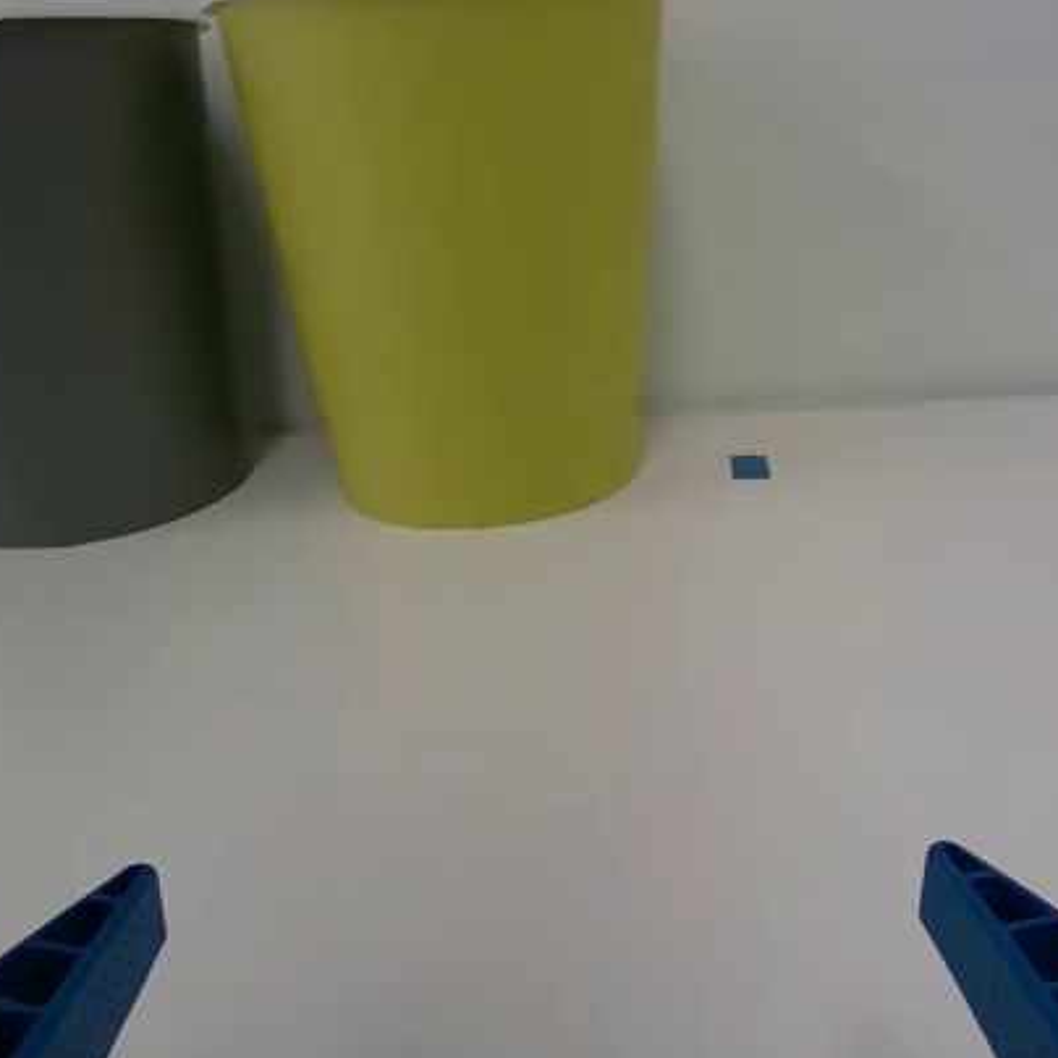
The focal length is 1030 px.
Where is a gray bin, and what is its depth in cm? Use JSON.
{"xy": [74, 336], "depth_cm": 46.4}
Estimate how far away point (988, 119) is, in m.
0.551
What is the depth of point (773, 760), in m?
0.304
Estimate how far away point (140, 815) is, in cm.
30.1
